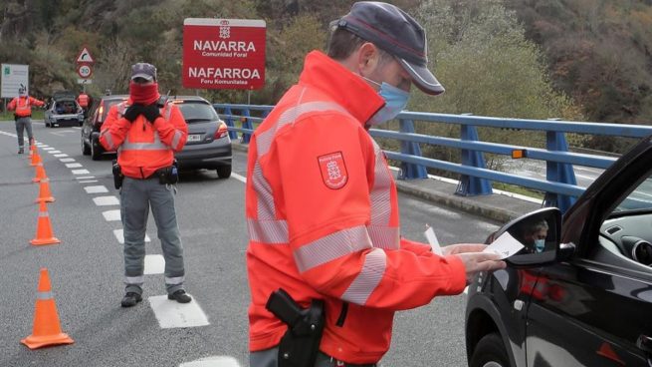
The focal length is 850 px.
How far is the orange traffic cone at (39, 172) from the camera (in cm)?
1402.3
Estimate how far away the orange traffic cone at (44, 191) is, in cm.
1200.0
